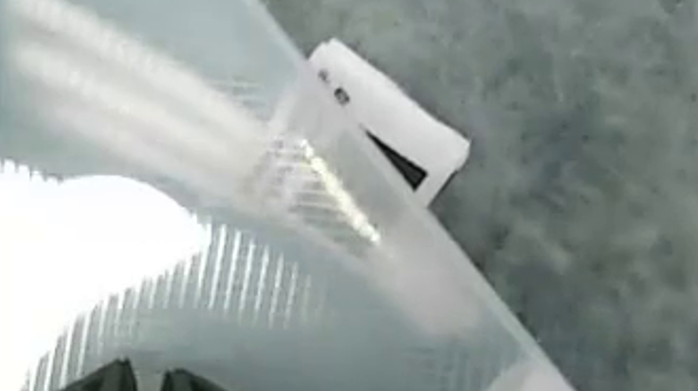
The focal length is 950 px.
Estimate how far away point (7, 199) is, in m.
0.15
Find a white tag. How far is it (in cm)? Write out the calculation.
Position in the image: (421, 146)
Edge pixels: (338, 41), (449, 177)
Apparent size = √((449 - 338)² + (177 - 41)²) = 176 px
Physical size ≈ 3.0 cm
Distance = focal length × physical size / apparent size = 950 × 3.0 / 176 = 16.2 cm
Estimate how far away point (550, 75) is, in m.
0.17
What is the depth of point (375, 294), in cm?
14.6
